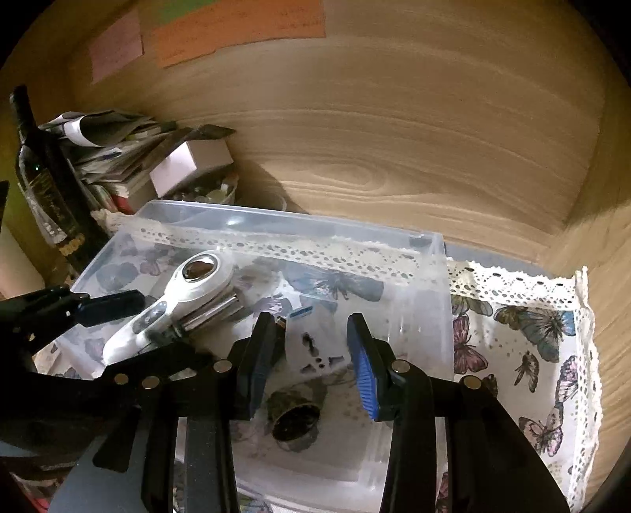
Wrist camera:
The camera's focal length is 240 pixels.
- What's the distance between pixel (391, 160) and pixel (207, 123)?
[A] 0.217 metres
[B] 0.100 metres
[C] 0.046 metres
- [A]
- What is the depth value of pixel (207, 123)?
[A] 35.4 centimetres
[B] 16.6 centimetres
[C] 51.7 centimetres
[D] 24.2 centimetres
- [D]
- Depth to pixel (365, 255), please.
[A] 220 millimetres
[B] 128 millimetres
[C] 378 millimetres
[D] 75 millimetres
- [A]
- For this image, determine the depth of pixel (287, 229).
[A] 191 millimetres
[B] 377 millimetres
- [A]
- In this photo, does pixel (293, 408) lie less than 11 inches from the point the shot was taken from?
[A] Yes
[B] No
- [A]
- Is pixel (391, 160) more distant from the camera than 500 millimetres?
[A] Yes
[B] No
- [B]
